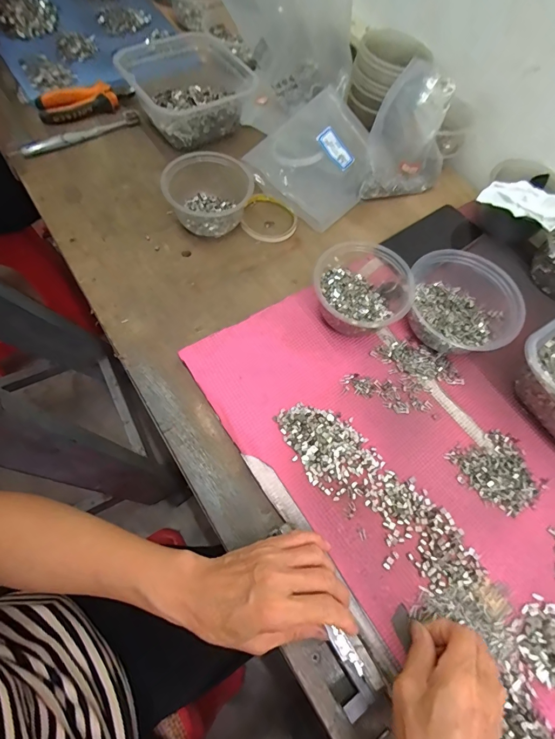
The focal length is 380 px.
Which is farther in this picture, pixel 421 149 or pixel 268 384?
pixel 421 149

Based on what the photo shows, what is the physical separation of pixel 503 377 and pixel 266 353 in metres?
0.29

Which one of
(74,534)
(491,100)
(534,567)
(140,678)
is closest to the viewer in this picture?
(74,534)

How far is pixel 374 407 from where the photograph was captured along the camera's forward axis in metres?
0.43

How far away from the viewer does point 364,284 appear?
47.9cm

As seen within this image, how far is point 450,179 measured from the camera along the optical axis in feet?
2.05

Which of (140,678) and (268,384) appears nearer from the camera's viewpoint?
(268,384)

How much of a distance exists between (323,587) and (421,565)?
0.383 feet

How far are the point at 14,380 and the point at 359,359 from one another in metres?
0.90

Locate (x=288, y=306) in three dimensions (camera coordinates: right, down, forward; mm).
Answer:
(14, -80, 485)

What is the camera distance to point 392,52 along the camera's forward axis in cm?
59.7

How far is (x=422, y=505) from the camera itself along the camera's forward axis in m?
0.39

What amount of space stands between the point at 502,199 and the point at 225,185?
0.37 metres

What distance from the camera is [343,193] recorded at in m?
0.58

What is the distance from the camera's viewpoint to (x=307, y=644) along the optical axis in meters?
0.34

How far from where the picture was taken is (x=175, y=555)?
33.1 cm

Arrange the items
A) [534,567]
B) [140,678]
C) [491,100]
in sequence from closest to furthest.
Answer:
[534,567]
[140,678]
[491,100]

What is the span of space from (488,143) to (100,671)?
0.84m

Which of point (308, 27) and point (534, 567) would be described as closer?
point (534, 567)

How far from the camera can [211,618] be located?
299 millimetres

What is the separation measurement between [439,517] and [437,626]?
9.6 cm

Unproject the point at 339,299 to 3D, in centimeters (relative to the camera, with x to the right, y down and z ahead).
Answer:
(7.1, -8.0, 43.9)

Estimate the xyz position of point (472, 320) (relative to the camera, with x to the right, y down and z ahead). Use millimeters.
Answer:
(244, -62, 480)
